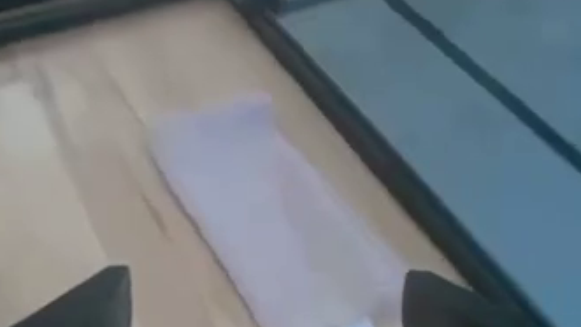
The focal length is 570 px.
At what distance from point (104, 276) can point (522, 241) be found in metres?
1.636

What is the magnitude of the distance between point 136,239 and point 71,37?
10.03 inches

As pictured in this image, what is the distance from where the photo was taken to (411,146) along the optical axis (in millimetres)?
1751

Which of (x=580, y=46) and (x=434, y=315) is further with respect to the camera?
(x=580, y=46)

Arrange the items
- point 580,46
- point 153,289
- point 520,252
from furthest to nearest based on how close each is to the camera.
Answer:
point 580,46
point 520,252
point 153,289

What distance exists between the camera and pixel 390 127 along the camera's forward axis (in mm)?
1792

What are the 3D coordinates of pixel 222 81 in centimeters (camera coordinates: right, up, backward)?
(-6.7, 7.8, -55.3)

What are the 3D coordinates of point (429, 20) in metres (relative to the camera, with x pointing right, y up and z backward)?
(0.495, 0.516, -2.194)

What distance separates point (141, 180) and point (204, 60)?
163mm

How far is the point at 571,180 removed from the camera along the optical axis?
5.810ft

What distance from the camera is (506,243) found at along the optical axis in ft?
5.176

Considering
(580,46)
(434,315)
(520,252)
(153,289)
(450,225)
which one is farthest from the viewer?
(580,46)

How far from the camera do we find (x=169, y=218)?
17.38 inches

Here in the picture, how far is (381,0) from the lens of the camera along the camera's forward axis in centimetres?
223.3

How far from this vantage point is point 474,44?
2.134 m

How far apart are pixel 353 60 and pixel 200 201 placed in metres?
1.598

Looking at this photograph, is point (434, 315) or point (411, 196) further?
point (411, 196)

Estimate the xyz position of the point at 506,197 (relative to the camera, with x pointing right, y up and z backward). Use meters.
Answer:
(0.599, -0.100, -1.682)

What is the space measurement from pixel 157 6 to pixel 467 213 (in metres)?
1.221

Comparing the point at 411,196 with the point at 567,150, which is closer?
the point at 411,196

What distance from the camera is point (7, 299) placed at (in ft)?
1.229

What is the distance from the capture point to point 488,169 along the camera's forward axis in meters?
1.743

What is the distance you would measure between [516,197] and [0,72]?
58.75 inches
